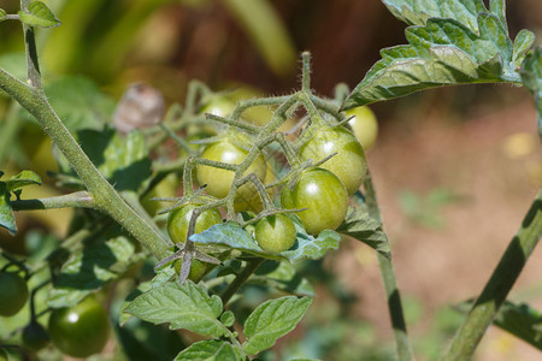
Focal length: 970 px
How much jaw opening does the tomato cluster require? Use a full sentence.
Side to side, the width of the tomato cluster is about 70 millimeters.
What's the camera depth reading for the hairy stem @ (56,202)? Use a full sentence.
As far as I can tell, the hairy stem @ (56,202) is 312 millimeters from the camera.
What is the true 3D distance from the hairy stem @ (56,202) to the tomato cluster @ (300,183)? Use a full sentence.
The tomato cluster @ (300,183) lies at a distance from the hairy stem @ (56,202) of about 79 millimeters.
dist the sunlit leaf @ (442,53) to the green tomato @ (343,158)? Reply in plain English.
Straight-line distance, the sunlit leaf @ (442,53) to the green tomato @ (343,158): 49 millimeters.
